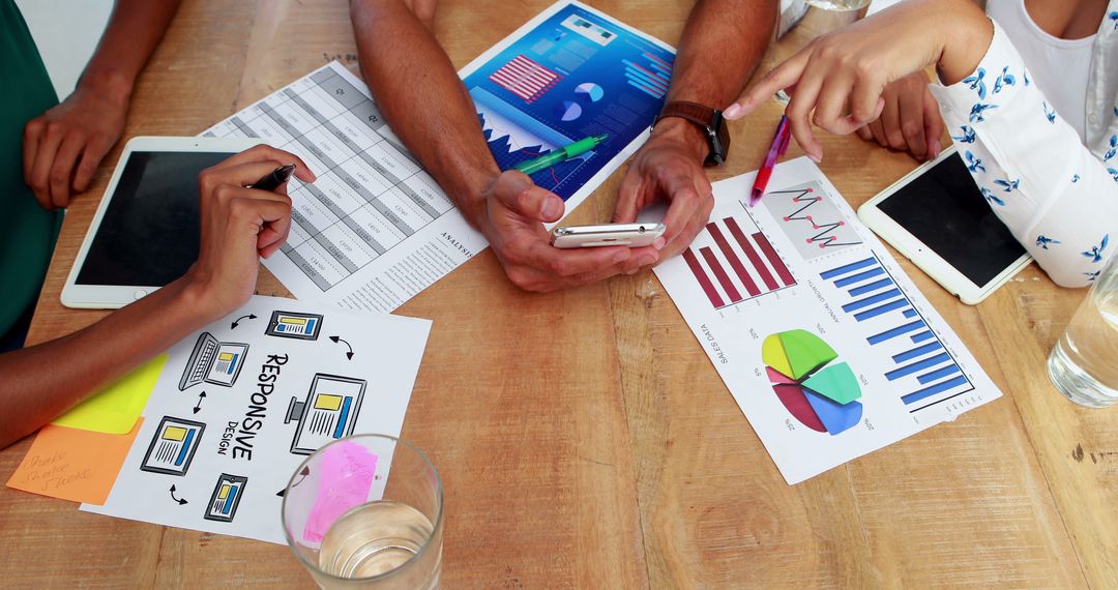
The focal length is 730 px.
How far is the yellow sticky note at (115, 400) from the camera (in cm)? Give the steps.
Edges: (55, 425), (168, 356)
True size parallel to the image plane ≈ 12.9 cm
Size in pixels = √((168 - 55)² + (425 - 356)²) = 132 px
Distance = focal length × true size / size in pixels = 730 × 12.9 / 132 = 71.3 cm
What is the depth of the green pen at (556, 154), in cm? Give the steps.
Edges: (518, 171), (607, 136)
True size parallel to the image plane ≈ 11.8 cm
Size in pixels = √((607 - 518)² + (171 - 136)²) = 96 px
Distance = focal length × true size / size in pixels = 730 × 11.8 / 96 = 89.7 cm
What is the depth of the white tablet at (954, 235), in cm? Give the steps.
Edges: (901, 177), (986, 298)
True size parallel to the image plane ≈ 17.3 cm
Size in pixels = √((986 - 901)² + (298 - 177)²) = 148 px
Distance = focal length × true size / size in pixels = 730 × 17.3 / 148 = 85.3 cm
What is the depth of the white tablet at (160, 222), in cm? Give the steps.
Edges: (61, 302), (258, 141)
True size parallel to the image plane ≈ 29.0 cm
Size in pixels = √((258 - 61)² + (302 - 141)²) = 254 px
Distance = focal length × true size / size in pixels = 730 × 29.0 / 254 = 83.3 cm
